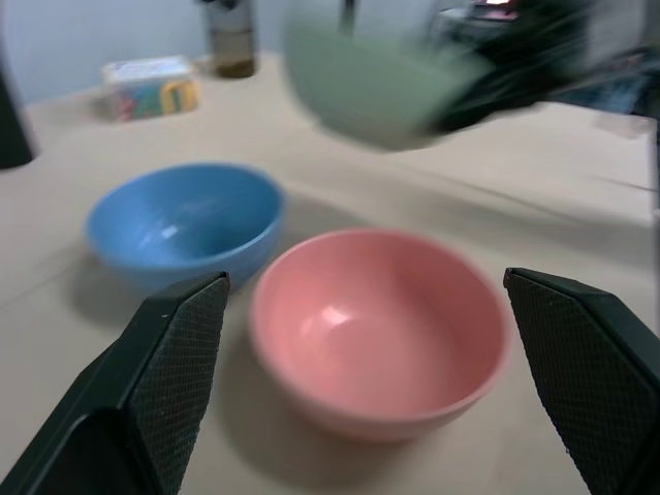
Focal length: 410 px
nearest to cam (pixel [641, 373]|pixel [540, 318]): pixel [641, 373]
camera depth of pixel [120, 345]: 6.5 centimeters
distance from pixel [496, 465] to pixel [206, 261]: 18.6 centimeters
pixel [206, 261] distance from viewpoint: 24.5 centimeters
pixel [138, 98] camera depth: 56.3 centimeters
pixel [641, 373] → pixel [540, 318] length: 2.8 centimeters
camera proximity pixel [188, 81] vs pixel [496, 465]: pixel [496, 465]
